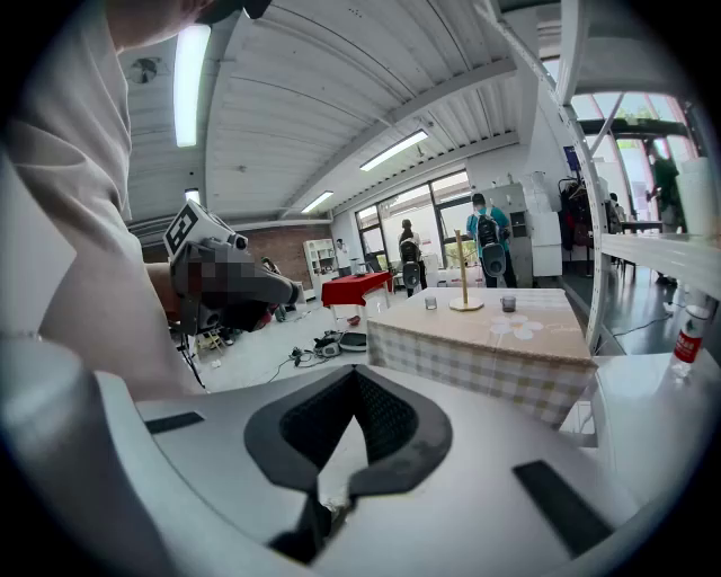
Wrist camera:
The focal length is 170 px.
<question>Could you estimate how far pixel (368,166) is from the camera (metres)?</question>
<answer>It's about 2.45 m away.</answer>
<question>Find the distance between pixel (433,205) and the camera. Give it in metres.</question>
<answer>3.66 m or so.</answer>
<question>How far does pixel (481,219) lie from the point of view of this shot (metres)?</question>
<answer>Around 1.96 m.</answer>
